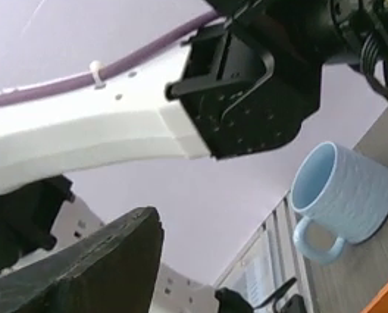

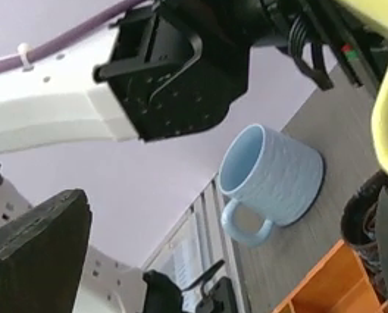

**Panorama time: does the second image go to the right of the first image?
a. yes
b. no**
a

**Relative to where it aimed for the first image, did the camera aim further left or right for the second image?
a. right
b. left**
a

